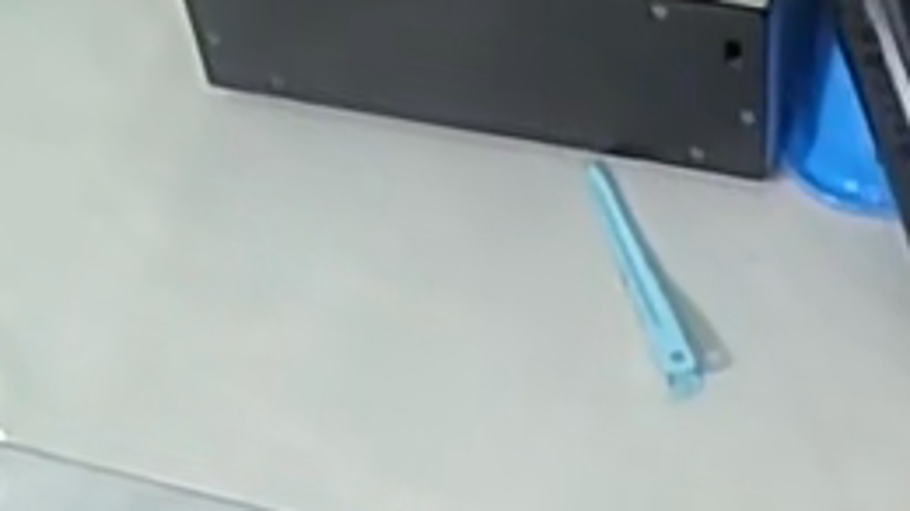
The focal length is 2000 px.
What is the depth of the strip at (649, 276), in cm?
57.5
